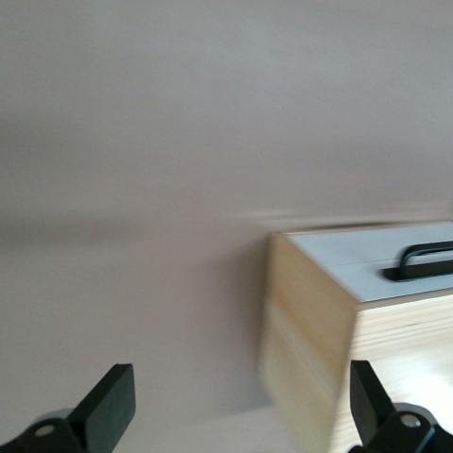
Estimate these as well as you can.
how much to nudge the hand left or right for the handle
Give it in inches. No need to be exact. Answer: 8 inches right
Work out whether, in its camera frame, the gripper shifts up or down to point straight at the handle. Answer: Up
